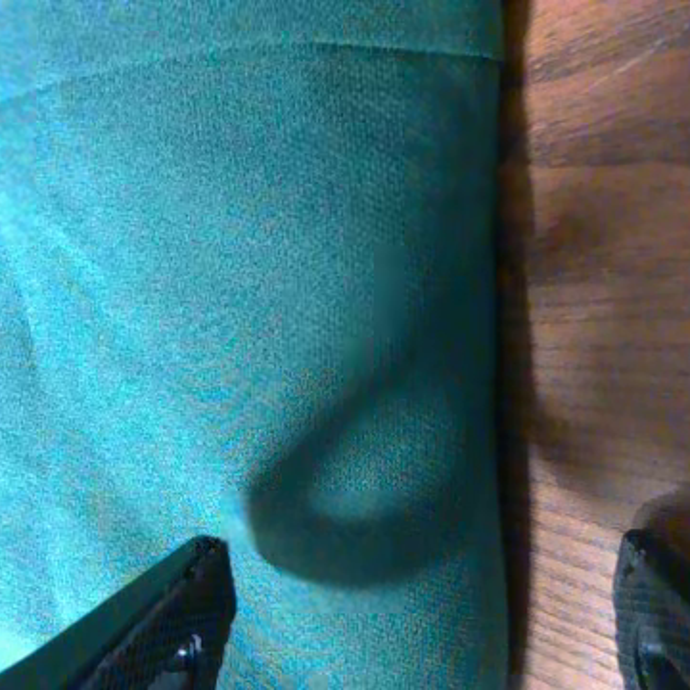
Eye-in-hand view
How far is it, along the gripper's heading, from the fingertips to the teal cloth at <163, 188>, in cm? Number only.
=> 1.9
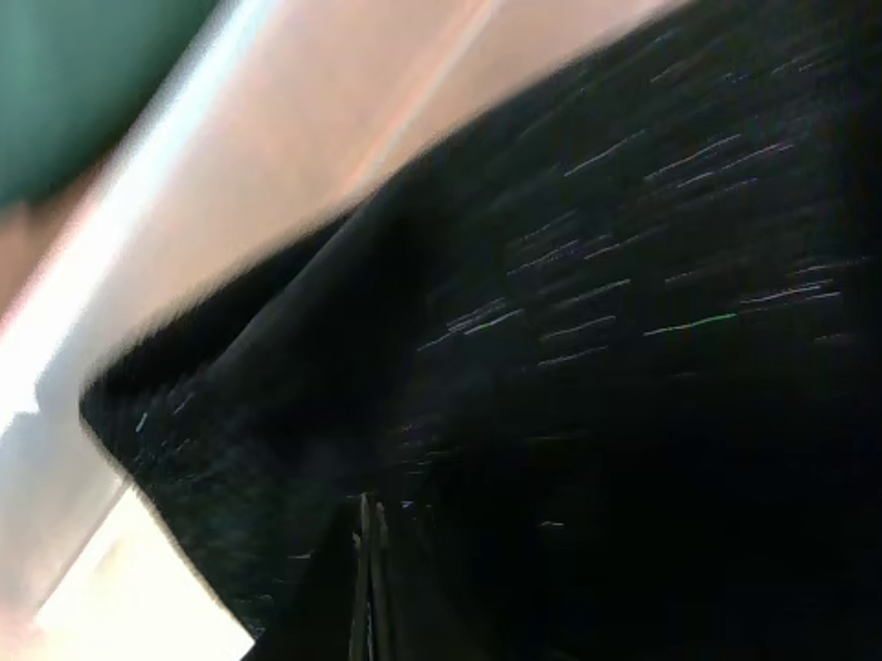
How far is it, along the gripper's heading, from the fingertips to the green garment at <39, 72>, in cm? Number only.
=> 15.4
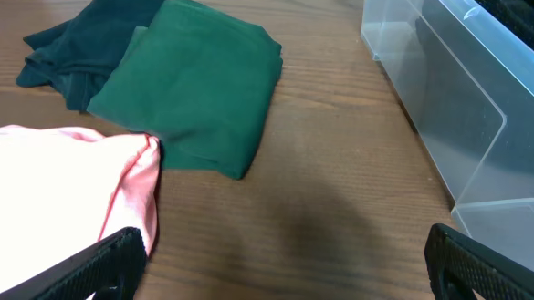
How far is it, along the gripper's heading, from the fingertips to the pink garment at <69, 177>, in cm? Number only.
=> 9.7
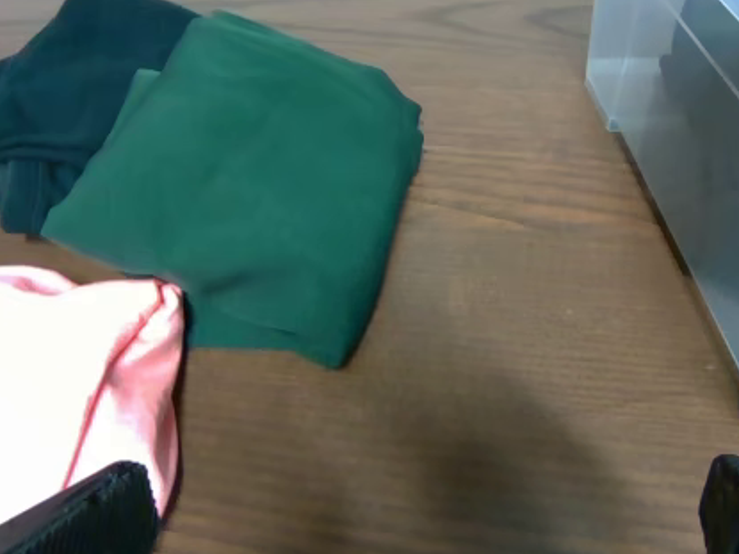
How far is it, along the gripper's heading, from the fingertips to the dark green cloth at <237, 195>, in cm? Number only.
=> 15.9
